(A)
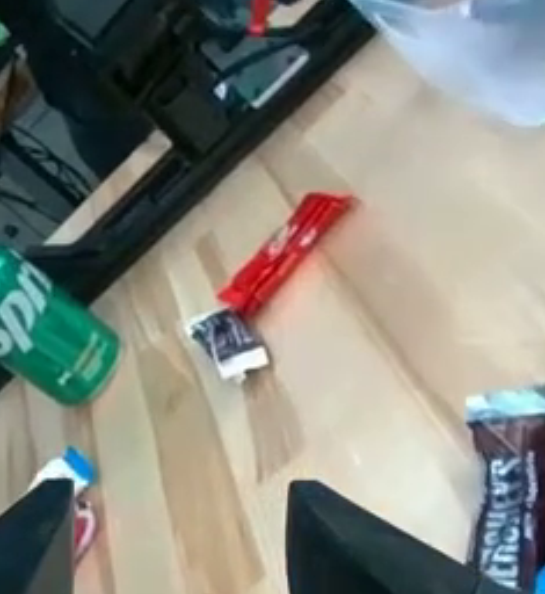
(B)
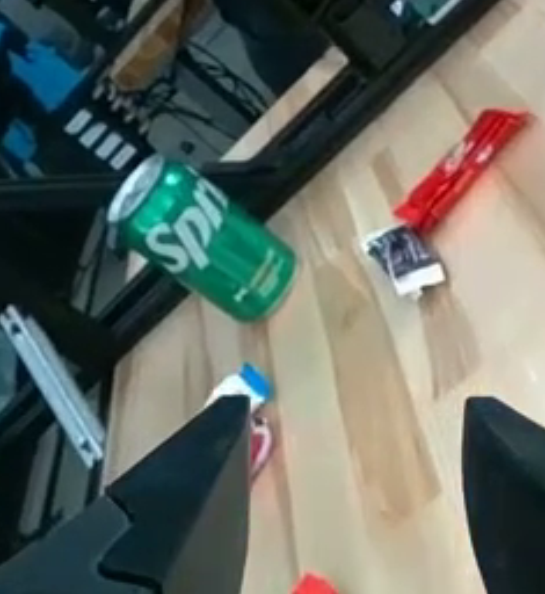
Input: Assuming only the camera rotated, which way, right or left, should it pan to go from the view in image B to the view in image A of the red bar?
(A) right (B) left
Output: (A)
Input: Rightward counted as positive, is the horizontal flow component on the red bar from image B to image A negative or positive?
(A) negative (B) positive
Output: (A)
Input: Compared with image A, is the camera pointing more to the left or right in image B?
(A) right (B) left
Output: (B)
